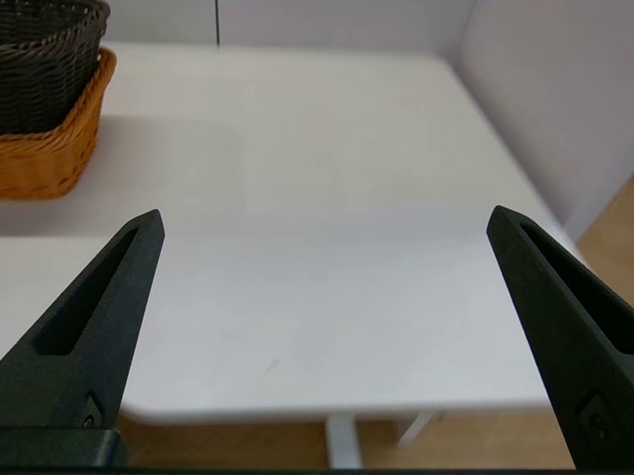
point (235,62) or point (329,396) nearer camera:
point (329,396)
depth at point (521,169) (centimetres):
56.8
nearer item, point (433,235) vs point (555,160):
point (433,235)
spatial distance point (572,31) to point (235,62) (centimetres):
44.0
